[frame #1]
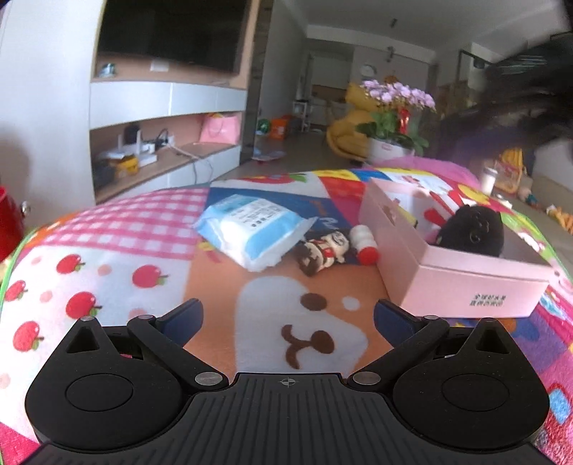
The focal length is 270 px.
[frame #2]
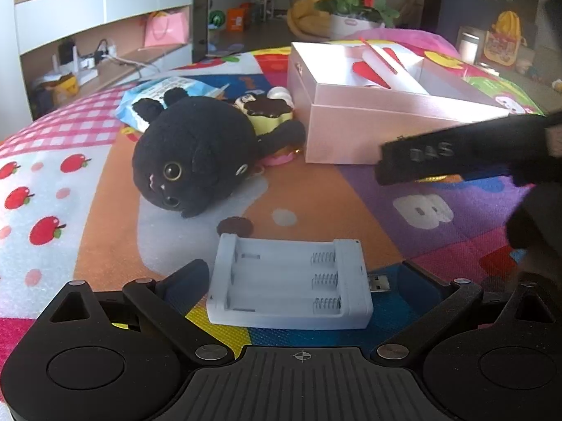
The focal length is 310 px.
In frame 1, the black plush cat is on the right.
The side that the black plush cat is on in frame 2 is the left.
